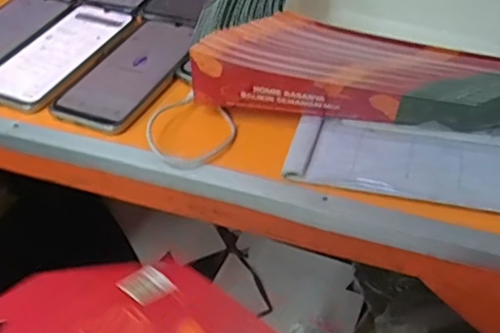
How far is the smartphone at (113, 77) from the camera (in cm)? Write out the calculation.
Edge pixels: (82, 125), (182, 25)
Physical size parallel to the image plane ~ 13.5 cm
Apparent size = sqrt((182 - 82)**2 + (125 - 25)**2) = 141 px
Focal length ~ 590 px
Distance from the camera = focal length * physical size / apparent size = 590 * 13.5 / 141 = 56.5 cm
